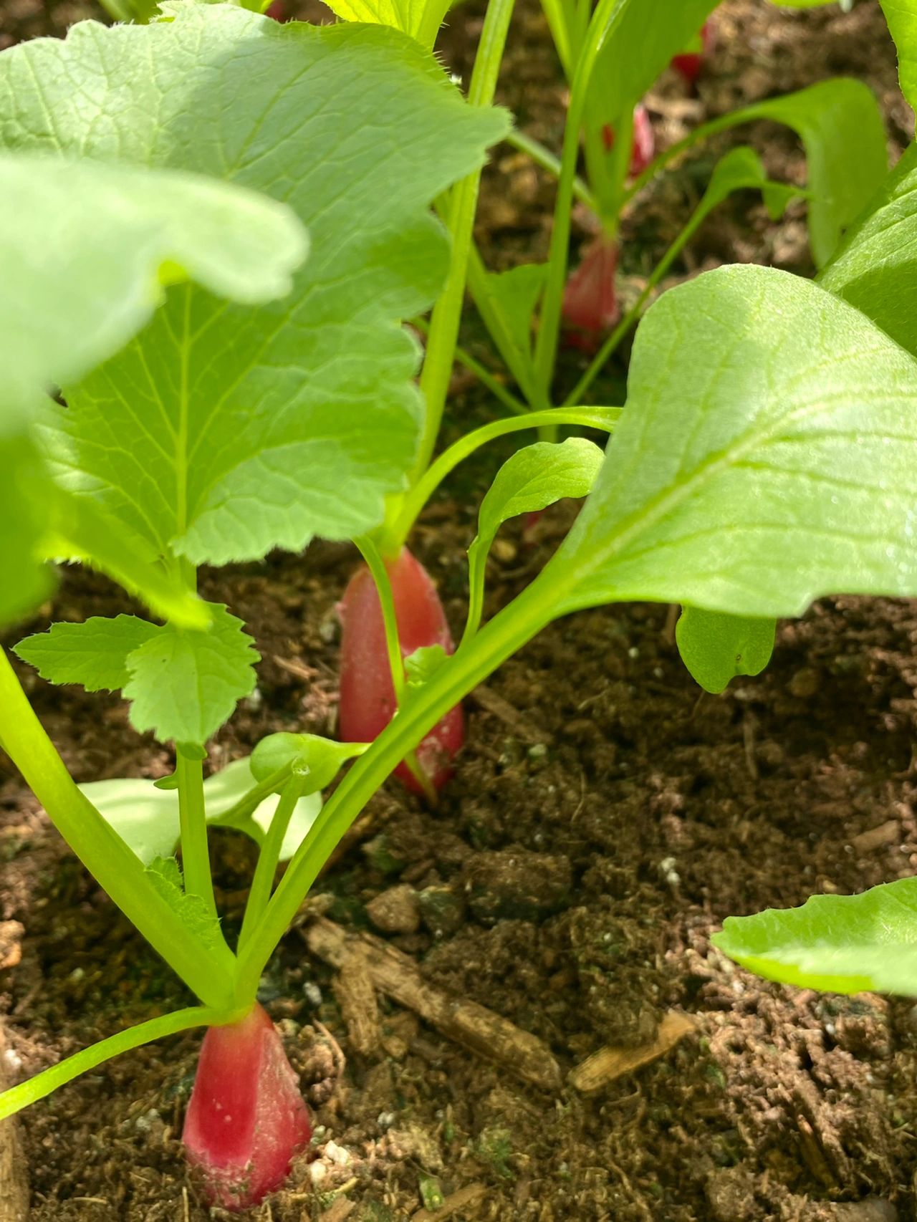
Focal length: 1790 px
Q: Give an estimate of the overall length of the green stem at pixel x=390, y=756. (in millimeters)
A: 72 mm.
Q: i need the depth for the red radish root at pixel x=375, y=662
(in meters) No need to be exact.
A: 0.31 m.
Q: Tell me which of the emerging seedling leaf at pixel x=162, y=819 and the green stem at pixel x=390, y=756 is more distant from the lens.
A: The emerging seedling leaf.
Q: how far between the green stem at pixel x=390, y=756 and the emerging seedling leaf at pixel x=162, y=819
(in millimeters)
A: 61 mm.
